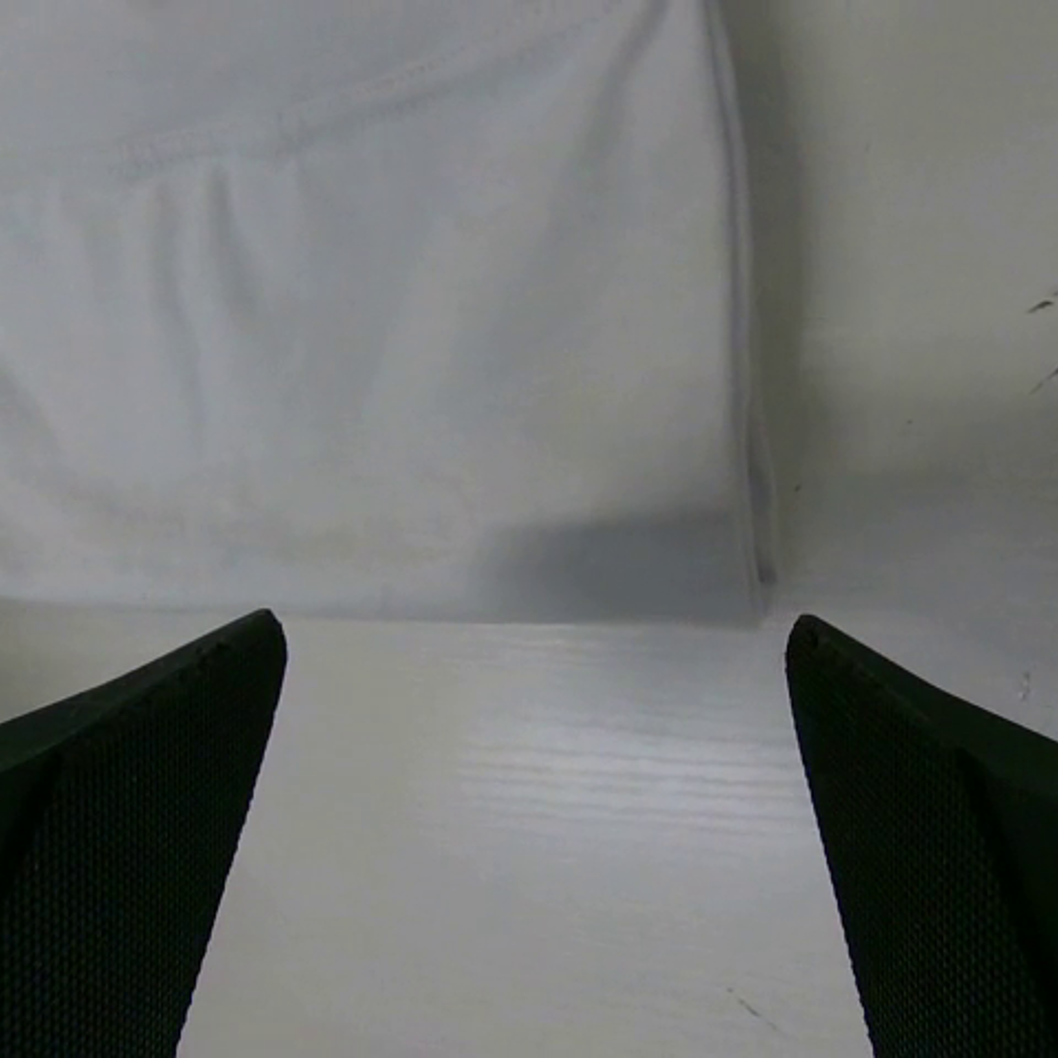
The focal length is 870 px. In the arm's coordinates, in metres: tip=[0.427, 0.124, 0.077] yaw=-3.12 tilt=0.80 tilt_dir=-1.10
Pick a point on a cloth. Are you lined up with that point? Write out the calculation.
Cloth: at (338, 309)
Where the gripper would land if it went straight down: (646, 566)
Gap right in the picture ≈ -0.082 m
Gap up in the picture ≈ 0.061 m
Picture right, in the arm's axes = (cos(yaw), sin(yaw)) = (cos(-3.12), sin(-3.12)) = (-1.000, -0.022)
Picture up, in the arm's axes = (-sin(yaw), cos(yaw)) = (0.022, -1.000)
Move = gap right × picture right + gap up × picture up = -0.082 × (-1.000, -0.022) + 0.061 × (0.022, -1.000) = (0.083, -0.059) m
New position = tip + move = (0.427, 0.124) + (0.083, -0.059) = (0.510, 0.065) m
Distance to move = √(0.083² + (-0.059)²) = 0.102 m
Lined up (within 0.02 m)? 0.102 ≥ 0.02, so no
